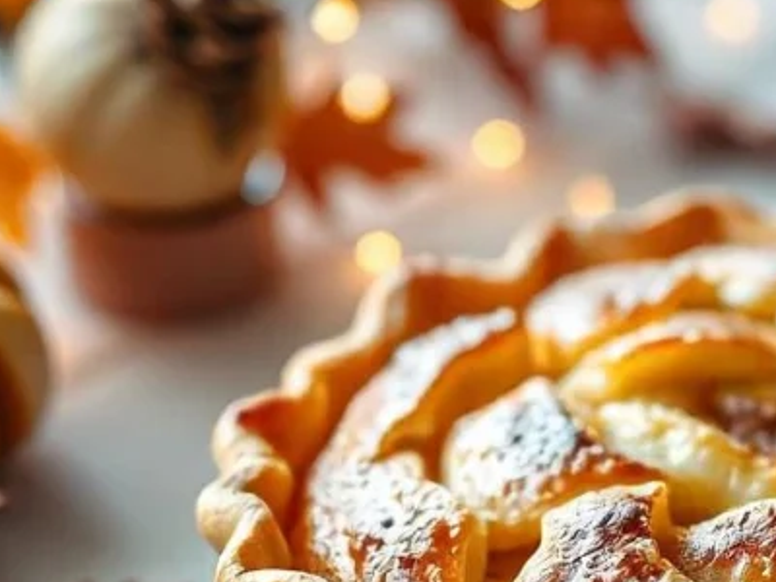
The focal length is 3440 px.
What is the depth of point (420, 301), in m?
0.882
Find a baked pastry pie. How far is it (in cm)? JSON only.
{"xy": [771, 563], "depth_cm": 76.8}
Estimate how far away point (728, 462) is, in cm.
79.9
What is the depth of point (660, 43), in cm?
113.6
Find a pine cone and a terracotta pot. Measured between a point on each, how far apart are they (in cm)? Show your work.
Pine cone: pixel (214, 24), depth: about 95.9 cm
Terracotta pot: pixel (169, 257), depth: about 98.1 cm
Difference across the image: about 6.7 cm
Depth difference = 98.1 - 95.9 = 2.2 cm
Straight-line distance = sqrt(difference across the image^2 + depth difference^2) = sqrt(6.7^2 + 2.2^2) = 7.1 cm
